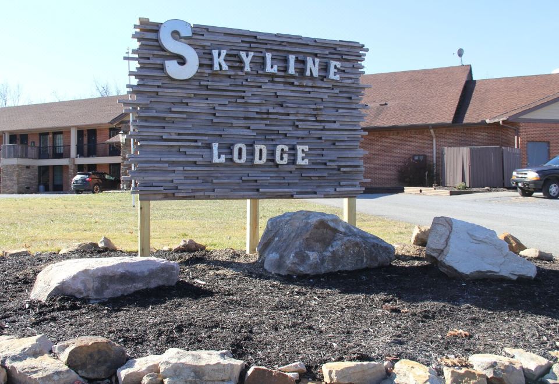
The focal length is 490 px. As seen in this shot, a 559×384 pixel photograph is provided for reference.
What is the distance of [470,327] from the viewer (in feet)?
12.9

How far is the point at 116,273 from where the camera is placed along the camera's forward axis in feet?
15.1

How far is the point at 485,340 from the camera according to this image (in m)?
3.66

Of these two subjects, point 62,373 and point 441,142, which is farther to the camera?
point 441,142

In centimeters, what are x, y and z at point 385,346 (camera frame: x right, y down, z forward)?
(75, 109, 348)

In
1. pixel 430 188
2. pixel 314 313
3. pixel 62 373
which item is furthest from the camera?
pixel 430 188

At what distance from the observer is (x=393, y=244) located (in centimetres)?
777

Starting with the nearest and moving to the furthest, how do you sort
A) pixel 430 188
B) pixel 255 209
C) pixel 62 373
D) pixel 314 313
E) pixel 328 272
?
pixel 62 373 < pixel 314 313 < pixel 328 272 < pixel 255 209 < pixel 430 188

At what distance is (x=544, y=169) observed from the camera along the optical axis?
1848 centimetres

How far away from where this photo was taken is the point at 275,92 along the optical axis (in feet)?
22.9

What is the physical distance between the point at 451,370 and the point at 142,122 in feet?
15.8

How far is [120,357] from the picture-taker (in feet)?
10.2

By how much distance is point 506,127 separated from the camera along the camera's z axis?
85.8 ft

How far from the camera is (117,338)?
3.51 m

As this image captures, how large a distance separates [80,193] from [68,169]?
10228 mm

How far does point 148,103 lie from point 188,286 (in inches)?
104

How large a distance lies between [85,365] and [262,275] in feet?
8.88

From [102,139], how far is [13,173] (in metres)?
7.66

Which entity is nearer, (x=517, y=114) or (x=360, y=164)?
(x=360, y=164)

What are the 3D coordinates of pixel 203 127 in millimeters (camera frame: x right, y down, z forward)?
(-1031, -881, 6684)

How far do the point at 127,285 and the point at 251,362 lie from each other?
6.27ft

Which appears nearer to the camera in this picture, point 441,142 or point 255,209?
point 255,209

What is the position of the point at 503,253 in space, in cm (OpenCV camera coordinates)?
(242, 67, 531)
